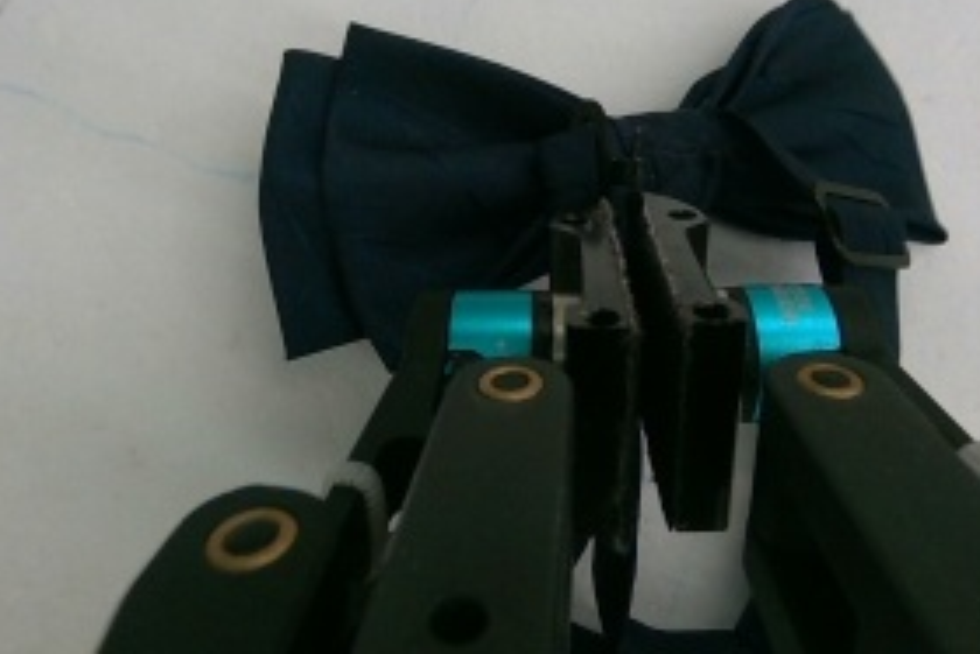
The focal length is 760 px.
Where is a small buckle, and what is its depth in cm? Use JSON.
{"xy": [834, 190], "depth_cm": 10.7}
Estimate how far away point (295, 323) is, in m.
0.122
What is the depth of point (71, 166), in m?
0.129
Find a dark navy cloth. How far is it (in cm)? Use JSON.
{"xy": [432, 152], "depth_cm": 11.3}
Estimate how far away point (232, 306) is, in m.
0.125
